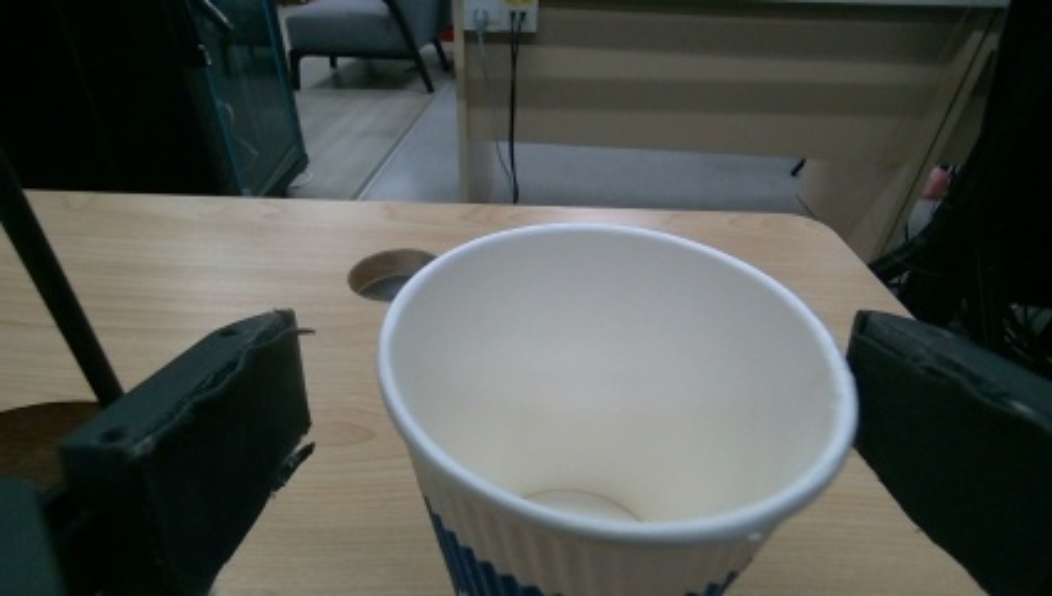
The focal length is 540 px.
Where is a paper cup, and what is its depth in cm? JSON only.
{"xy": [619, 410], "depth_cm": 14.3}
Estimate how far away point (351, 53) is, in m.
2.969
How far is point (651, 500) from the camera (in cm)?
15.0
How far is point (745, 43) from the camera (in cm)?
124.8
